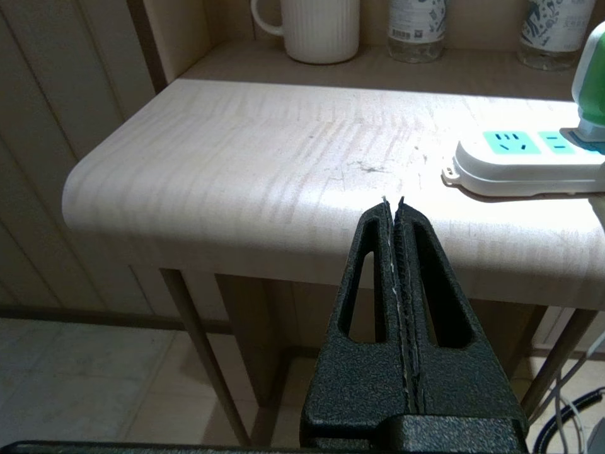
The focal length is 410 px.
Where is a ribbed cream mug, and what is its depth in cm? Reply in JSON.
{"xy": [317, 30], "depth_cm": 45.8}
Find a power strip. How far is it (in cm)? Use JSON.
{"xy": [510, 162], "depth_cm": 27.1}
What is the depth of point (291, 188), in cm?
30.4
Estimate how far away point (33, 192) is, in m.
0.882
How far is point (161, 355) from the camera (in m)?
1.069
